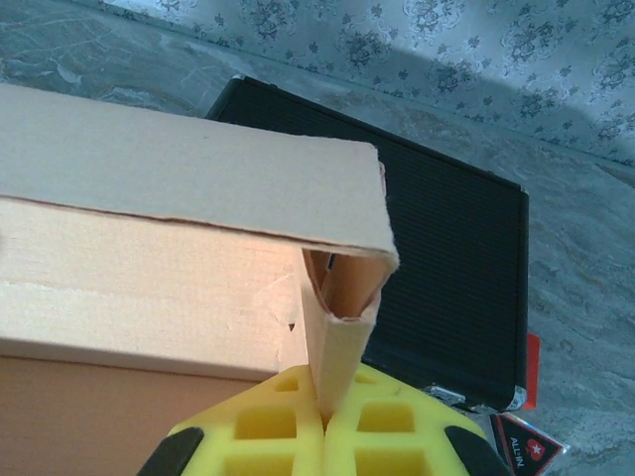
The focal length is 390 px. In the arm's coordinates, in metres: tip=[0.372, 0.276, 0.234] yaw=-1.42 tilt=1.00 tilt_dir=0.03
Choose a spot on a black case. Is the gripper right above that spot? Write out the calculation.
Black case: pixel (448, 336)
Where the gripper would land: (323, 385)
Offset right in the picture ≈ 0.121 m
Offset up in the picture ≈ 0.064 m
Picture right, in the arm's axes = (cos(yaw), sin(yaw)) = (cos(-1.42), sin(-1.42)) = (0.150, -0.989)
Picture up, in the arm's axes = (-sin(yaw), cos(yaw)) = (0.989, 0.150)
Move = offset right × picture right + offset up × picture up = 0.121 × (0.150, -0.989) + 0.064 × (0.989, 0.150) = (0.081, -0.110) m
Goal = tip + move = (0.372, 0.276) + (0.081, -0.110) = (0.453, 0.166) m
Distance to move = √(0.081² + (-0.110)²) = 0.137 m
Lined up (within 0.02 m)? 0.137 ≥ 0.02, so no
